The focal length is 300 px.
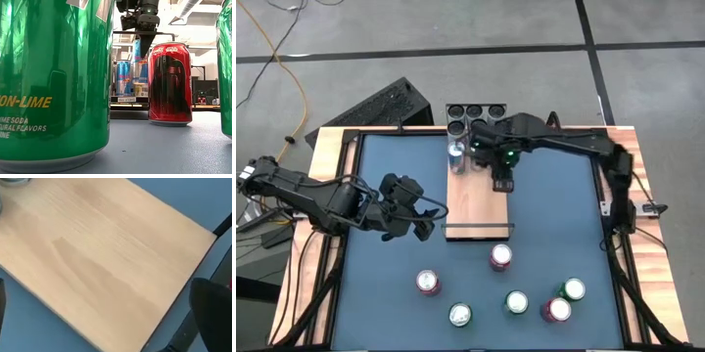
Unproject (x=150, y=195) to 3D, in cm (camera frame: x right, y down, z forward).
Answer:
(4.3, -9.0, 39.1)

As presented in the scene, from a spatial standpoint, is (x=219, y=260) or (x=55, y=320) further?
(x=219, y=260)

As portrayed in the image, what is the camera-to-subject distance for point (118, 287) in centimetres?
33.8

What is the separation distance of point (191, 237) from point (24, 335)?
0.762 feet

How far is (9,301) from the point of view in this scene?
0.352 meters

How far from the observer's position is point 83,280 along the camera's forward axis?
1.090 ft

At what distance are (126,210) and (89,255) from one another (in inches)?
3.12

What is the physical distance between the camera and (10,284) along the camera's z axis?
361 millimetres

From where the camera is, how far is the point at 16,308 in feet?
1.149

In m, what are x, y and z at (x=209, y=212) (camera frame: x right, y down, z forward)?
(0.136, -0.079, 0.461)

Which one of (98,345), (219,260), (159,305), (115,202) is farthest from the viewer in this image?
(219,260)

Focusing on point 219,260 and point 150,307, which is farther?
point 219,260

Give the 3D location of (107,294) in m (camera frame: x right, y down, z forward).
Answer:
(-0.011, 0.032, 0.332)

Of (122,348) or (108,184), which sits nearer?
(122,348)

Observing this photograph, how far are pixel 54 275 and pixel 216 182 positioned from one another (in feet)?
1.017

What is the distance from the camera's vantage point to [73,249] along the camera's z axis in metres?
0.346

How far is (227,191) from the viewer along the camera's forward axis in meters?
0.485

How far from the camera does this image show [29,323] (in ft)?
1.136

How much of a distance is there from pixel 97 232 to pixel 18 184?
0.386 ft

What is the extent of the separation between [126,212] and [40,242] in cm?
11.5

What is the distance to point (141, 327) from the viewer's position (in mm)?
325

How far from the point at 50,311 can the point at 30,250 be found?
0.258 ft

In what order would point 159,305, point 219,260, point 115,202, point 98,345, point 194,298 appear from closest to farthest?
1. point 194,298
2. point 98,345
3. point 159,305
4. point 115,202
5. point 219,260
